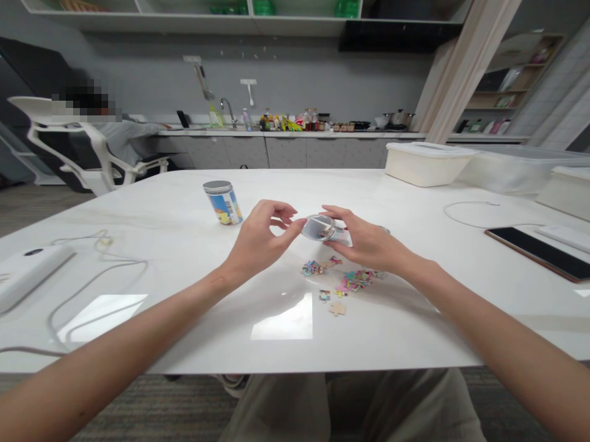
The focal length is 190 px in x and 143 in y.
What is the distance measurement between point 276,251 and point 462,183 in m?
0.826

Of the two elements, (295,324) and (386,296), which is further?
(386,296)

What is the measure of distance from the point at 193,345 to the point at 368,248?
0.249 m

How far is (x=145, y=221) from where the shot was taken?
492mm

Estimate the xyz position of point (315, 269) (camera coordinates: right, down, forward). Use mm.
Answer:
(35, 107, 317)

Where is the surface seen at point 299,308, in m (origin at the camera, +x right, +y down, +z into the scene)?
(0.007, 0.156, 0.256)

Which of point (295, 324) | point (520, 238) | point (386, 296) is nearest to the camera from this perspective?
point (295, 324)

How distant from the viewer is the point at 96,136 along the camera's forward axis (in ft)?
4.634

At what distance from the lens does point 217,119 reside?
2.228 m

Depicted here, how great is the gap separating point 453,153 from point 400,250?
22.89 inches

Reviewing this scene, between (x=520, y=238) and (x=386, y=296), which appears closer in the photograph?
(x=386, y=296)

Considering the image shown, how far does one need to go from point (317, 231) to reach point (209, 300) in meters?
0.193

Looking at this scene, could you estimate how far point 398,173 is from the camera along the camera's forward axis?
0.714 meters

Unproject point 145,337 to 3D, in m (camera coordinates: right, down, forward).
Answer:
(-0.137, 0.143, 0.190)

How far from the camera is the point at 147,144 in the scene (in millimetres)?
1981

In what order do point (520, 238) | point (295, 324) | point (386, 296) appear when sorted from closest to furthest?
point (295, 324) < point (386, 296) < point (520, 238)

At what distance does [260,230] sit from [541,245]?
0.535 m

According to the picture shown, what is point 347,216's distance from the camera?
0.815 feet

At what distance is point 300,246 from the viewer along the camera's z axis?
38.1 centimetres

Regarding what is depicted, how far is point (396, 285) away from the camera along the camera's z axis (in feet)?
0.901

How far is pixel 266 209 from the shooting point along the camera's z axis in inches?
9.16

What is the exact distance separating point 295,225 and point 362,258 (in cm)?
10.2
